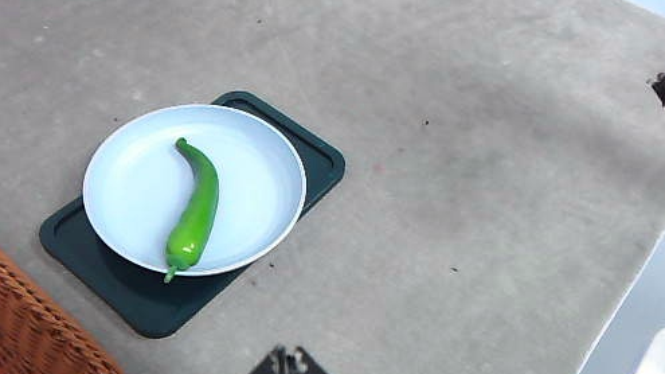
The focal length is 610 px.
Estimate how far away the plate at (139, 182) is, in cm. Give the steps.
True span: about 20.6 cm
Edges: (83, 190), (305, 190)
Span in pixels = 305 - 83 = 222 px
Depth = focal length * true span / span in pixels = 610 * 20.6 / 222 = 56.6 cm
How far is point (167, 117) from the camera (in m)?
0.624
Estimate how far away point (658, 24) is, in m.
0.781
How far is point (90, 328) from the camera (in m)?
0.503
